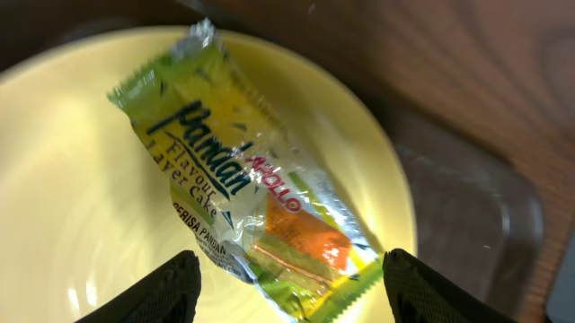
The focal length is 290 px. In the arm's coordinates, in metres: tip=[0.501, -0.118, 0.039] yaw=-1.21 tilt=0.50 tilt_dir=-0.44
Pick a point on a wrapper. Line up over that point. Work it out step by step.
Wrapper: pixel (268, 219)
Where the gripper would land: (263, 236)
Gap right in the image ≈ 0.002 m
Gap up in the image ≈ 0.008 m
Image right, in the arm's axes = (cos(yaw), sin(yaw)) = (cos(-1.21), sin(-1.21)) = (0.353, -0.936)
Image up, in the arm's axes = (-sin(yaw), cos(yaw)) = (0.936, 0.353)
Move = gap right * image right + gap up * image up = 0.002 * (0.353, -0.936) + 0.008 * (0.936, 0.353) = (0.008, 0.001) m
Target = tip + move = (0.501, -0.118) + (0.008, 0.001) = (0.509, -0.117) m
Distance to move = sqrt(0.008^2 + 0.001^2) = 0.008 m
Lined up before the move (within 0.02 m)? 0.008 < 0.02, so yes
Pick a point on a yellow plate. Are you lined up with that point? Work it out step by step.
Yellow plate: pixel (92, 229)
Where the gripper would land: (263, 236)
Gap right in the image ≈ -0.063 m
Gap up in the image ≈ 0.006 m
Image right, in the arm's axes = (cos(yaw), sin(yaw)) = (cos(-1.21), sin(-1.21)) = (0.353, -0.936)
Image up, in the arm's axes = (-sin(yaw), cos(yaw)) = (0.936, 0.353)
Move = gap right * image right + gap up * image up = -0.063 * (0.353, -0.936) + 0.006 * (0.936, 0.353) = (-0.017, 0.061) m
Target = tip + move = (0.501, -0.118) + (-0.017, 0.061) = (0.484, -0.057) m
Distance to move = sqrt((-0.017)^2 + 0.061^2) = 0.063 m
Lined up (within 0.02 m)? 0.063 >= 0.02, so no
